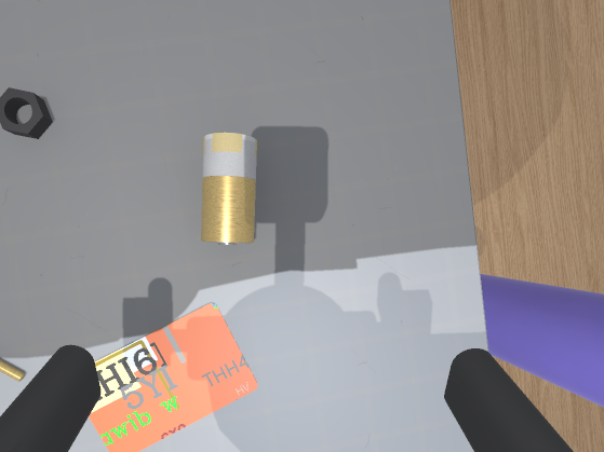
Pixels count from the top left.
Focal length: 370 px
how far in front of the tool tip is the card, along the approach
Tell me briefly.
67 mm forward.
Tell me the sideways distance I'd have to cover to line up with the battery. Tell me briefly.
About 20 mm left.
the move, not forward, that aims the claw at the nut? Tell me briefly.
Roughly 124 mm left and 73 mm up.
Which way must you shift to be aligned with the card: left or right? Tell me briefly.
Left, no doubt.
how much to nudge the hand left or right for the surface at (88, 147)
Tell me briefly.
Estimate: 93 mm left.
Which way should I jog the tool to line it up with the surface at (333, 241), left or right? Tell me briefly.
Right, no doubt.
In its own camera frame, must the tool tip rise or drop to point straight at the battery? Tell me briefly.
Needs to go up.
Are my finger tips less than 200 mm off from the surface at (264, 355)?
Yes.
